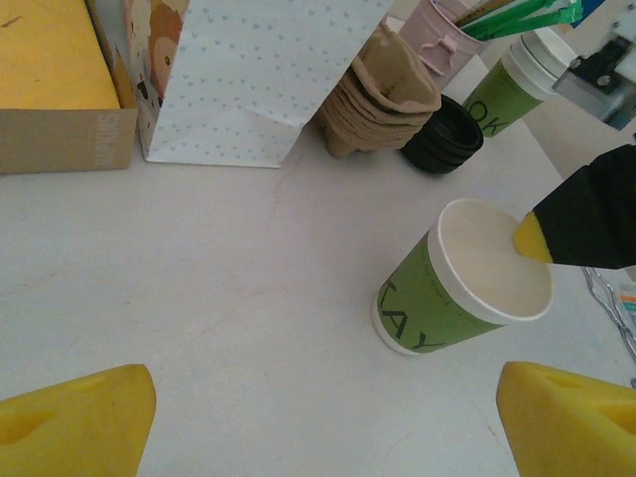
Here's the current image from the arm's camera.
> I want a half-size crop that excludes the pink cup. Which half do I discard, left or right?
Right
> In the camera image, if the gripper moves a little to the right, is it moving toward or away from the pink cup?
Toward
